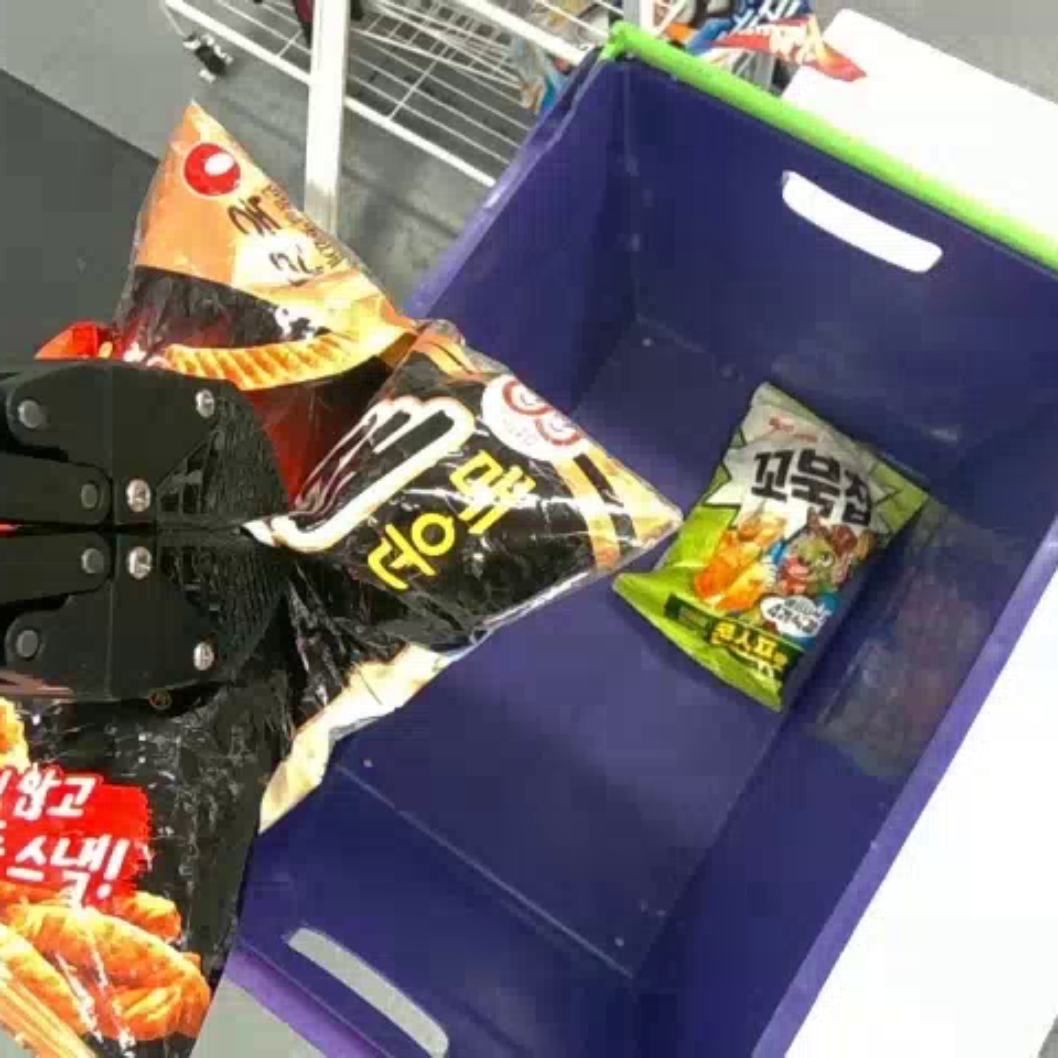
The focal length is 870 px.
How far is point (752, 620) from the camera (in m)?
0.395
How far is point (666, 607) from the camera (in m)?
0.404
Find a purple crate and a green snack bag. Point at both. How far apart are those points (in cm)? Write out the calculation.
Purple crate: at (558, 836), depth ~ 39.6 cm
Green snack bag: at (754, 585), depth ~ 39.6 cm
Offset in the image plane ~ 14.6 cm
Depth offset = 39.6 - 39.6 = 0.0 cm
Straight-line distance = sqrt(offset in the image plane**2 + depth offset**2) = sqrt(14.6**2 + 0.0**2) = 14.6 cm
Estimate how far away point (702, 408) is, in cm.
43.1
